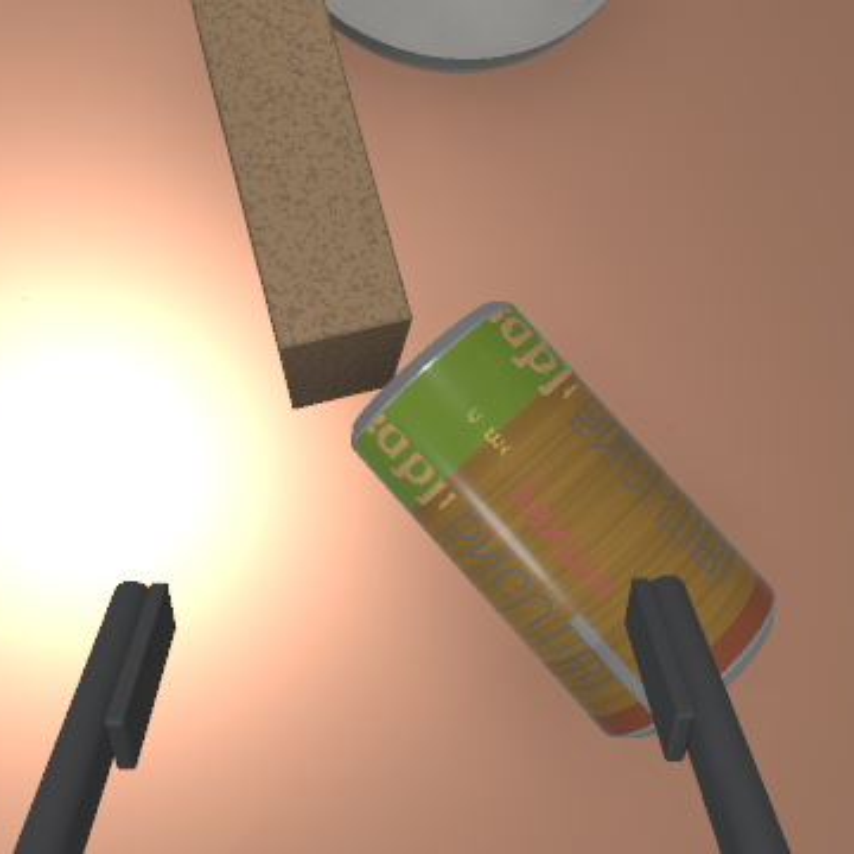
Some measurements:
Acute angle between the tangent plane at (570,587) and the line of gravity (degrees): 58
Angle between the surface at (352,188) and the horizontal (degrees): 0
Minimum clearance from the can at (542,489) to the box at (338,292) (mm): 6
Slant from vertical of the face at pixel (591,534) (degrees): 82
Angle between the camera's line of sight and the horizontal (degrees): 78
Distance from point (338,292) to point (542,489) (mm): 75
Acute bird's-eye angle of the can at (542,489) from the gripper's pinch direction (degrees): 49
